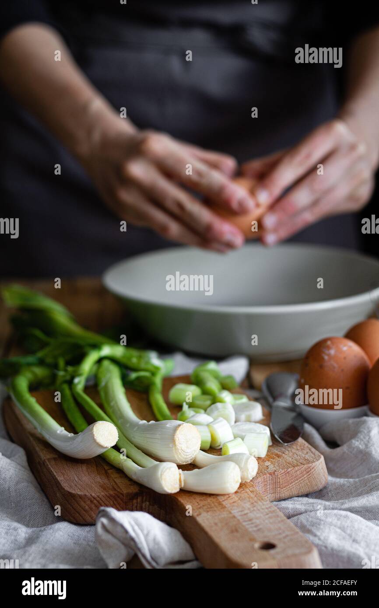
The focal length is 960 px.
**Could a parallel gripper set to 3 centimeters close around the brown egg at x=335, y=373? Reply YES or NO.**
NO.

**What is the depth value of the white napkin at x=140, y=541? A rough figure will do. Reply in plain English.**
Roughly 49 centimeters from the viewpoint.

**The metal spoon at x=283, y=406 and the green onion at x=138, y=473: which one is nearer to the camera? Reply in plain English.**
It looks like the green onion is nearer.

